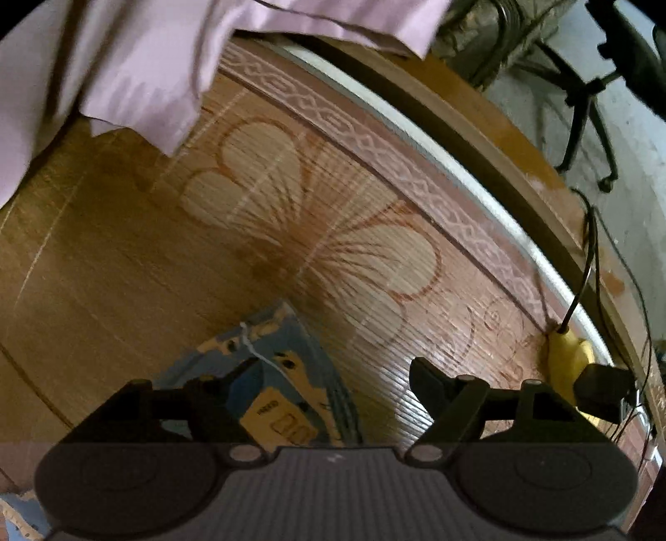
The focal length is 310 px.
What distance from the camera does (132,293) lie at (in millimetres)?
172

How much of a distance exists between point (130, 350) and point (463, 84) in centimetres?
31.1

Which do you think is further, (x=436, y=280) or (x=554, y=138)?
(x=554, y=138)

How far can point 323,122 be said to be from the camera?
20.5 centimetres

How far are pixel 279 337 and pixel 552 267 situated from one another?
0.880 feet

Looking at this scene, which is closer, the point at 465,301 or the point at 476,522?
the point at 476,522

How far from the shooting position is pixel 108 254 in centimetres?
16.7

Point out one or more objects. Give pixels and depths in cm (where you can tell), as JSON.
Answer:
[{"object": "bamboo mat", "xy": [333, 250], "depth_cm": 20.8}, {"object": "office chair", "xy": [591, 92]}]

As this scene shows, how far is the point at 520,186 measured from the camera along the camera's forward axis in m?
0.210

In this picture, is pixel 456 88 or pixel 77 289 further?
pixel 456 88

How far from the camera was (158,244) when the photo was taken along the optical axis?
178 millimetres

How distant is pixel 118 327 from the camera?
6.64 inches

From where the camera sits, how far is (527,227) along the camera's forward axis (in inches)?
9.59

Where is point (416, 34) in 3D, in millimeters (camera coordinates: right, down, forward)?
(52, -178, 155)

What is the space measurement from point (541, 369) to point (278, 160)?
0.303 metres

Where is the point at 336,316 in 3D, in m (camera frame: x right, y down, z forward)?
(-0.003, 0.017, 0.208)

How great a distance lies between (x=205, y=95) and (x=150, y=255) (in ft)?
0.412

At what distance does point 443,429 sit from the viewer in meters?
0.067
